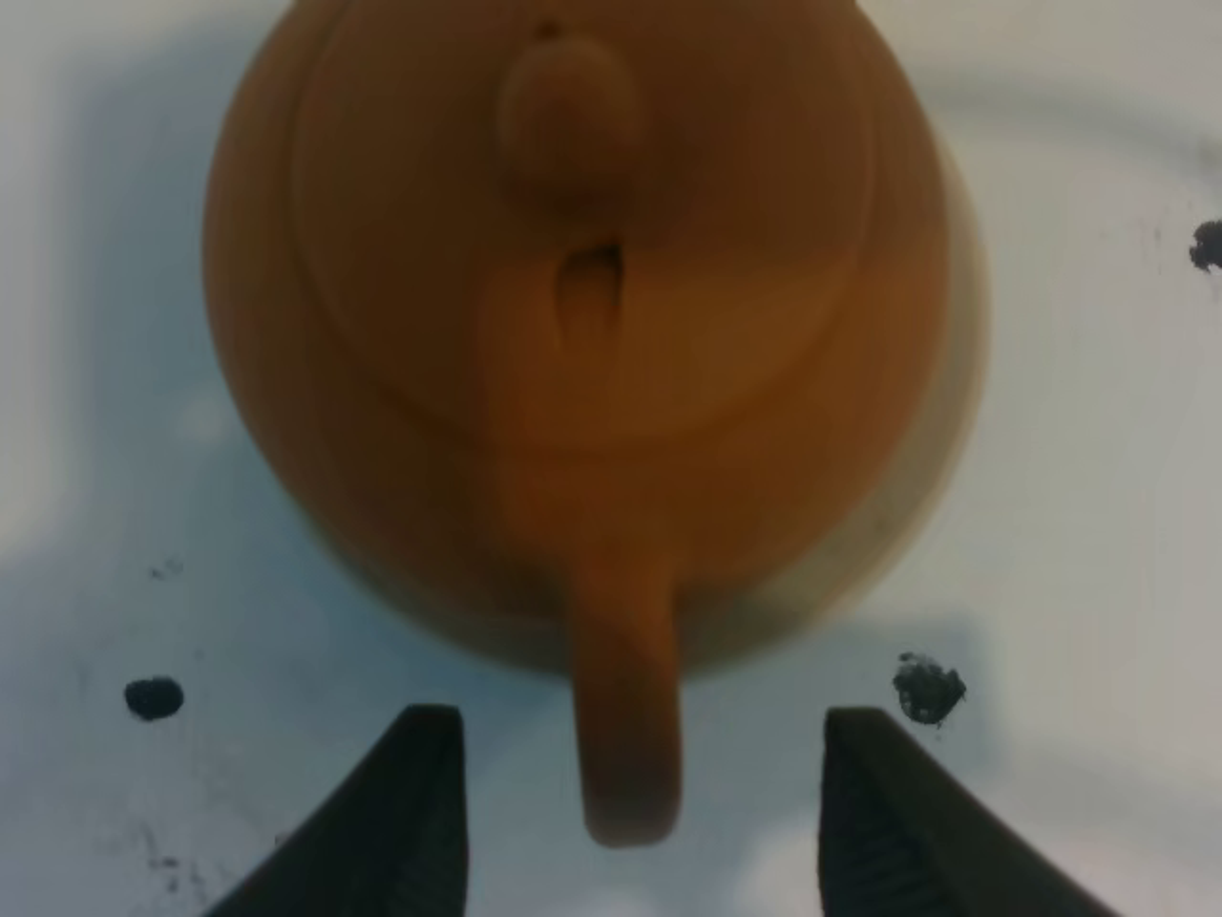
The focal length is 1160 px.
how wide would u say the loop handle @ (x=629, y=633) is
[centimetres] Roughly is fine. 1 centimetre
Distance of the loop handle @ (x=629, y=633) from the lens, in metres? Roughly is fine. 0.11 metres
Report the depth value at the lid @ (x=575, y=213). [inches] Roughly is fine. 4 inches
